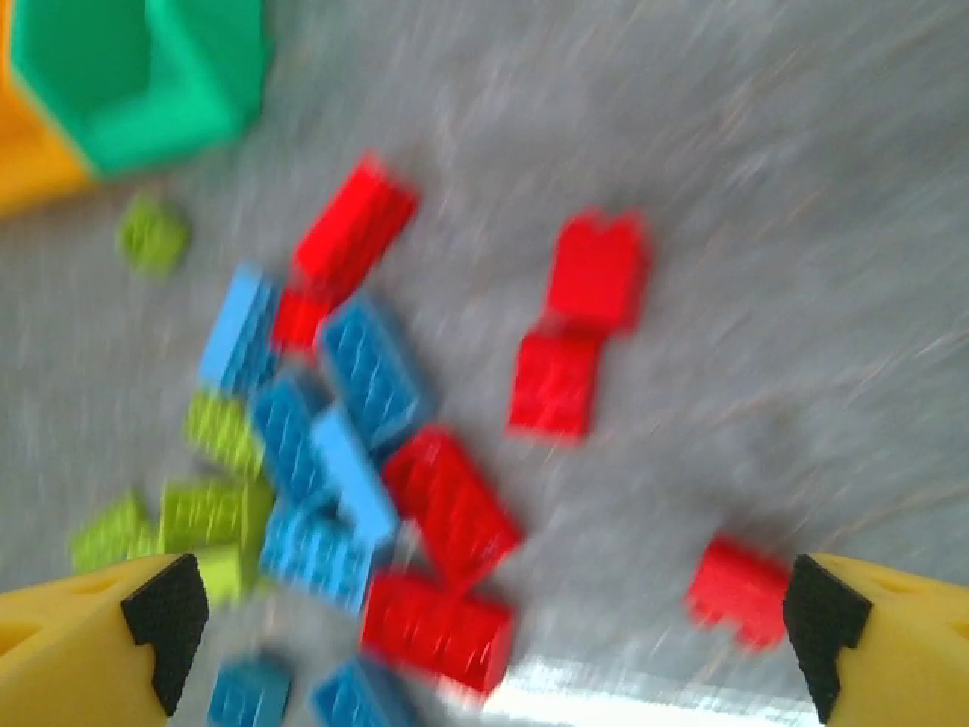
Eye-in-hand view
Question: If a hook dragged the longer light blue plastic brick at (236, 364) horizontally until it lined up with the picture's centre, would it move right or left?
Answer: right

Question: If the outer orange bin at (41, 167) swapped spots with whatever lies at the centre of the frame, would the centre item head right or left?
Answer: left

Question: To keep clear of the longer light blue plastic brick at (236, 364), should the operator jog the gripper to the right or left, as seen in the camera image?
Answer: right

